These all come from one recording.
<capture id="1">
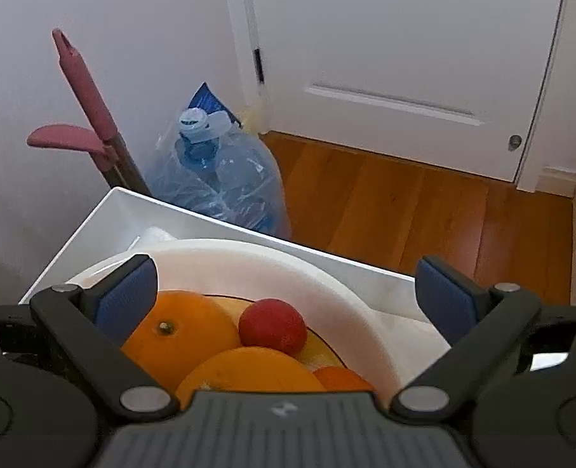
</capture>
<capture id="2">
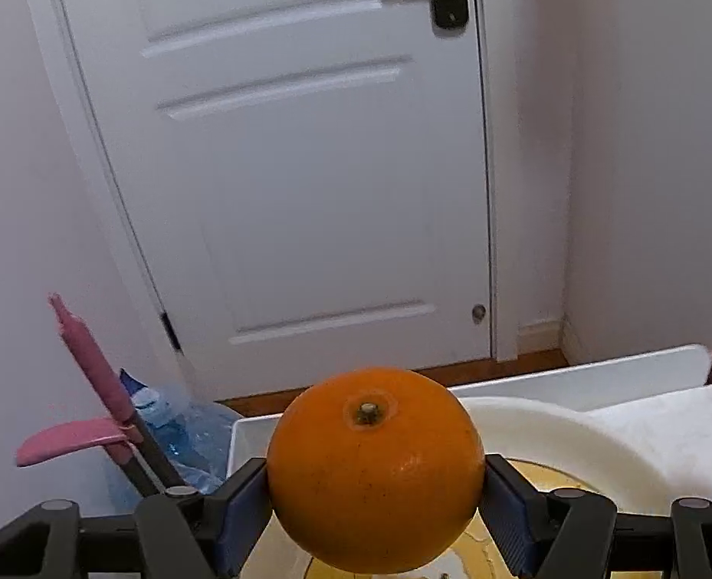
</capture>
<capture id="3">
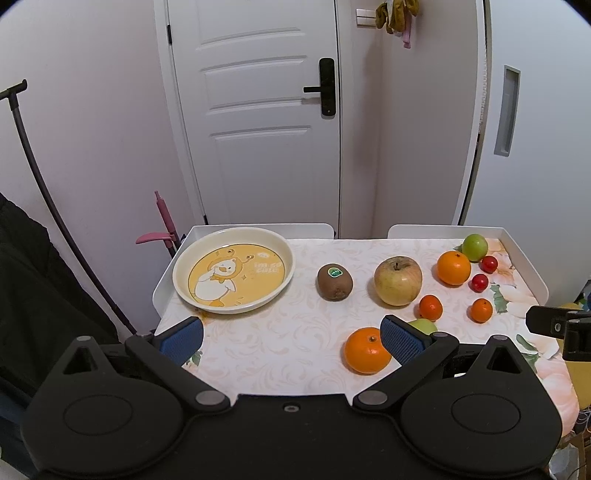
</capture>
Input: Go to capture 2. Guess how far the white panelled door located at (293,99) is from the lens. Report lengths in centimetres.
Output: 105.7cm.
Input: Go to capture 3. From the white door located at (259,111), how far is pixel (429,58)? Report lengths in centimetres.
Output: 84.1cm.
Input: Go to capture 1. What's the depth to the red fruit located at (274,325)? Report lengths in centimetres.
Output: 21.8cm.
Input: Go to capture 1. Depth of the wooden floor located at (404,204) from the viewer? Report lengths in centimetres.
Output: 127.0cm.
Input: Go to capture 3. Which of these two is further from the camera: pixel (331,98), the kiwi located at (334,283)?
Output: Pixel (331,98).
